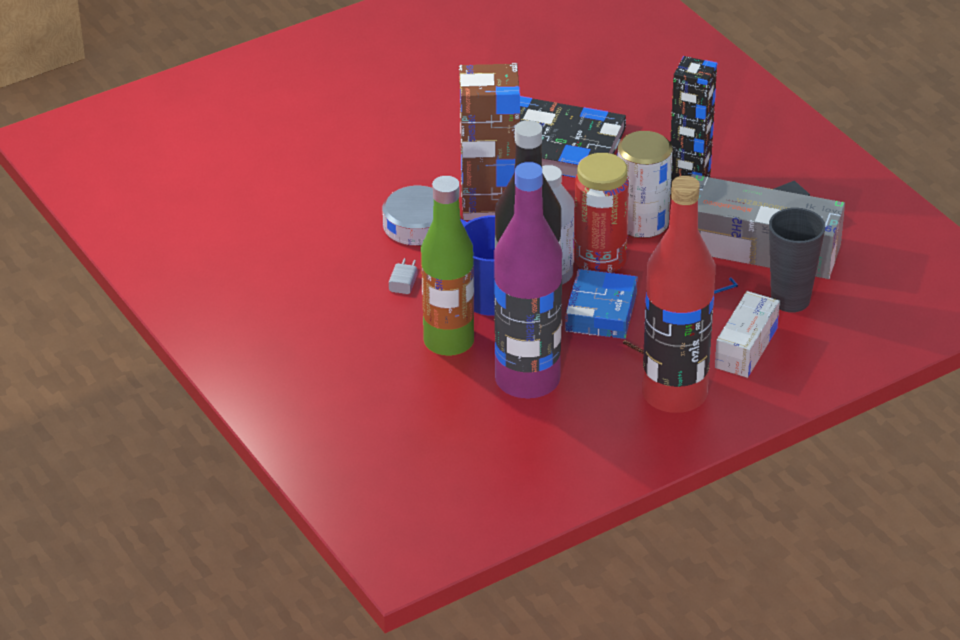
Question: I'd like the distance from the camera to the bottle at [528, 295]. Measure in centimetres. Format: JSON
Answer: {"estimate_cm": 301}

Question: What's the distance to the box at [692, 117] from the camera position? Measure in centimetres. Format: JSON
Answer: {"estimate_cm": 331}

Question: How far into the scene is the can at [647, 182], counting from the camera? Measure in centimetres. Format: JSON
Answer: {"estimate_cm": 327}

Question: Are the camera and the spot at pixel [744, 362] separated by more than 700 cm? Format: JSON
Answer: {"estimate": false}

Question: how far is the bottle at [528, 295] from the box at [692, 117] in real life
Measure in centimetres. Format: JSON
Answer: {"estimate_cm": 42}

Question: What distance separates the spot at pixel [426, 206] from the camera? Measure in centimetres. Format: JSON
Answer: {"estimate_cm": 333}

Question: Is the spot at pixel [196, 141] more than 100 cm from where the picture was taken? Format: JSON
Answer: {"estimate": true}

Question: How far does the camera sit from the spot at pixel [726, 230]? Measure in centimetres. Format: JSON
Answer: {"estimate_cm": 327}

